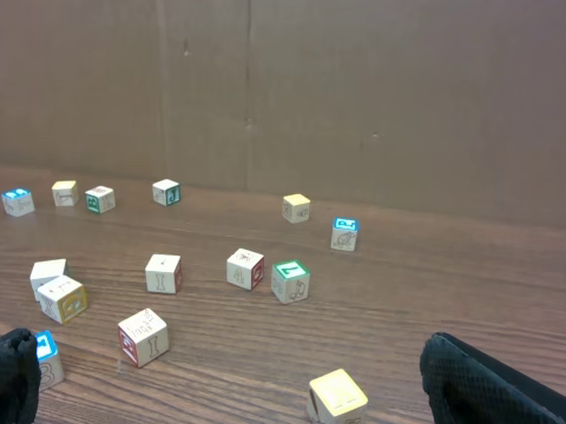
Which way the white cube @ <144, 339> moves to reach the pale yellow cube @ <296, 204>, left or right in the image: right.
The way the pale yellow cube @ <296, 204> must go, vertically in the frame, to land at the white cube @ <144, 339> is down.
Pushing the pale yellow cube @ <296, 204> to the white cube @ <144, 339> moves it, in depth from the camera, closer
